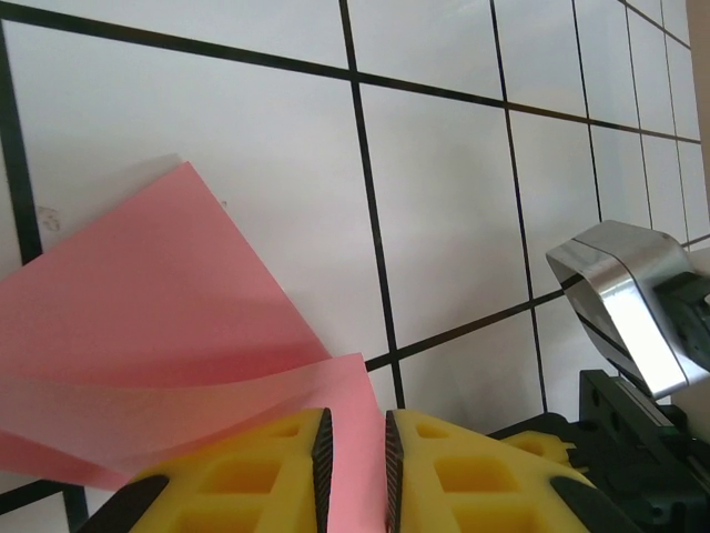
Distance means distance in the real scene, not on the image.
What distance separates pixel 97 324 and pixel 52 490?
35 millimetres

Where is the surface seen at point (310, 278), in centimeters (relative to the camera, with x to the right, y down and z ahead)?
(-1.3, 0.3, 13.7)

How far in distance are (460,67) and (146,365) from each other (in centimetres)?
17.5

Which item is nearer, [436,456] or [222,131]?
[436,456]

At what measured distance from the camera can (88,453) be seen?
9.6 cm

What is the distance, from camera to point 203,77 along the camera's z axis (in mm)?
118

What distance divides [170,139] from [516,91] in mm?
182

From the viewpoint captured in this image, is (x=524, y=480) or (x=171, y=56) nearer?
(x=524, y=480)

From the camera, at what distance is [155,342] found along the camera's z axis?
0.107 metres

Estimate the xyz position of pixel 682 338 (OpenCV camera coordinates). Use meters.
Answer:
(0.080, 0.017, 0.105)

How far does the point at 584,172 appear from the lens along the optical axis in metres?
0.271

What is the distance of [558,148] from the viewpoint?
0.823ft

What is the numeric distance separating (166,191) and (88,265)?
26 mm

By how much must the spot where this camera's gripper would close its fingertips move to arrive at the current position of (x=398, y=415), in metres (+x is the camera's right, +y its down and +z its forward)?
(0.007, -0.006, -0.009)

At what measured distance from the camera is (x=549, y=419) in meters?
0.156

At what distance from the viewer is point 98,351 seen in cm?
9.9

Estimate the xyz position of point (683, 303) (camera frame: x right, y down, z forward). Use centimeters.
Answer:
(7.5, 0.8, 9.9)

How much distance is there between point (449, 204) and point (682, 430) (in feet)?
0.367

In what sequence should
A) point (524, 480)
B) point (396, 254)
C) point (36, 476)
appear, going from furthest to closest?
point (396, 254), point (36, 476), point (524, 480)

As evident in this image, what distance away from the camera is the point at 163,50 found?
112mm

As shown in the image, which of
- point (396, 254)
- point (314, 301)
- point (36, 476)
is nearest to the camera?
point (36, 476)

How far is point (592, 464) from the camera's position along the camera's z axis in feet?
0.421

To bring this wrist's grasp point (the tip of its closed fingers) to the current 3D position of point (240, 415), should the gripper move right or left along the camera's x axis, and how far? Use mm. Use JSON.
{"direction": "left", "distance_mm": 32}

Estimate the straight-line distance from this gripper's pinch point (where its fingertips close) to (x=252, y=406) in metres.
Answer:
0.039

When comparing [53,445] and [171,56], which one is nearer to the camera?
[53,445]

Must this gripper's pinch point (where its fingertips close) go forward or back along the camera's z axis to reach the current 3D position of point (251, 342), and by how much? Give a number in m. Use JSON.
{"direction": "forward", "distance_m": 0.029}

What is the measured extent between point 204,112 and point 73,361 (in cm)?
7.0
